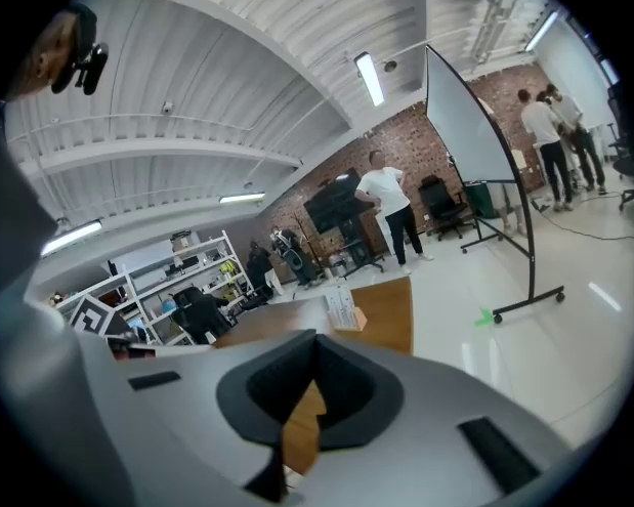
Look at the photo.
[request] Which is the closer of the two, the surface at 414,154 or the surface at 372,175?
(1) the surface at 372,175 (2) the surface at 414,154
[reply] (1)
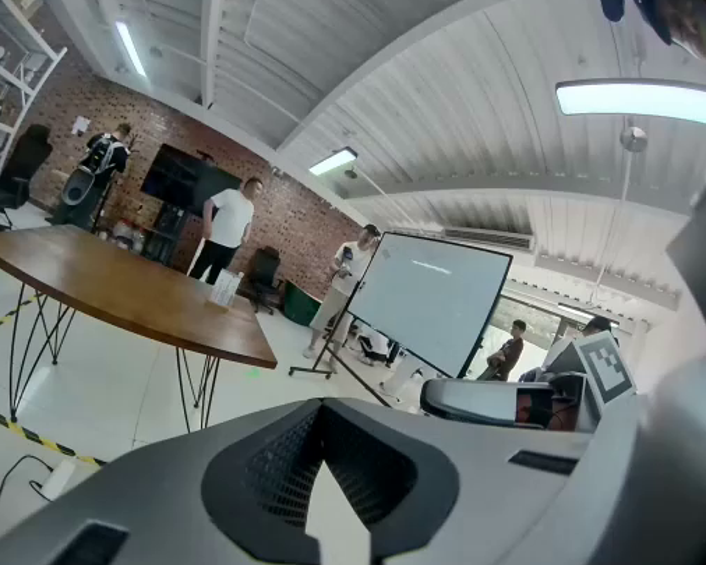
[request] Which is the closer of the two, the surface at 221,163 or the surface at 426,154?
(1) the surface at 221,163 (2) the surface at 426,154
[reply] (2)
